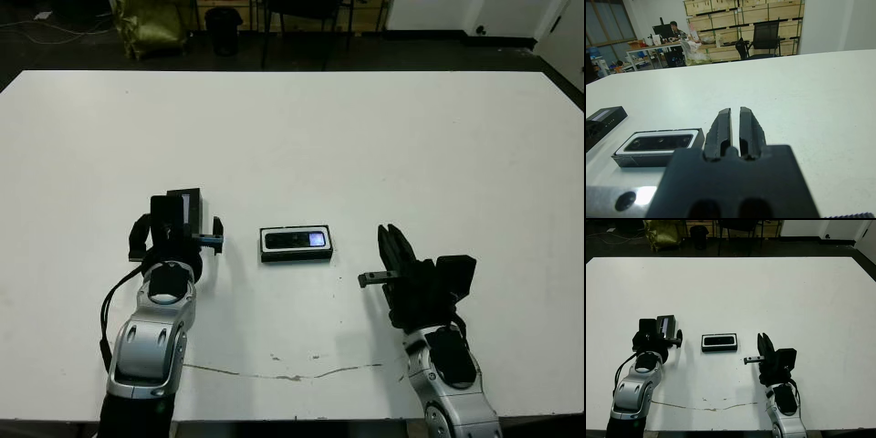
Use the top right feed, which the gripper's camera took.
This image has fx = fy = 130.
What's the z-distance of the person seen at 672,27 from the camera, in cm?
313.1 cm
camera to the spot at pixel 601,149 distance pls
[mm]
214 mm
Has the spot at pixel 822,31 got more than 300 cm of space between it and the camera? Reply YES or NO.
NO
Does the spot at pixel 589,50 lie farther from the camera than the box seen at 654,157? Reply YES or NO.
YES
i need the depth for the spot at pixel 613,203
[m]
0.136 m
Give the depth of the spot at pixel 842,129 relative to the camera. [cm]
19.0 cm
